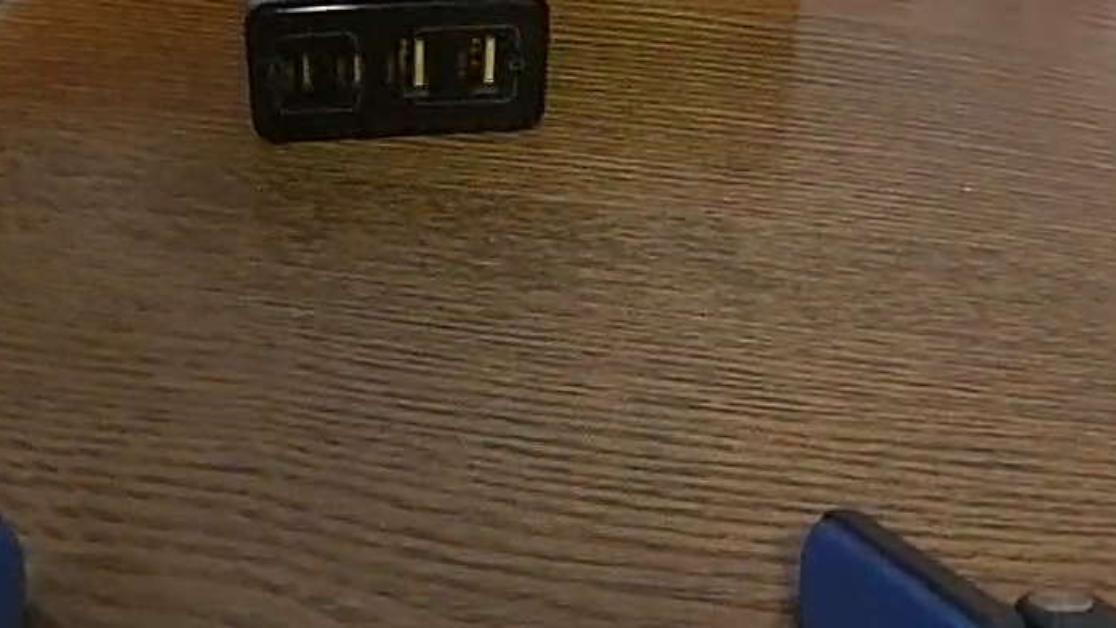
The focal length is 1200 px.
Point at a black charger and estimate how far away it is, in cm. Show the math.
Position in the image: (397, 21)
Edge pixels: (244, 20), (548, 5)
Apparent span = √((548 − 244)² + (20 − 5)²) = 304 px
True span ≈ 5.8 cm
Depth = focal length × true span ÷ apparent span = 1200 × 5.8 ÷ 304 = 22.9 cm
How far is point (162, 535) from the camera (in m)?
0.161
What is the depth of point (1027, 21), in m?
0.287
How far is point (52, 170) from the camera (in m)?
0.231
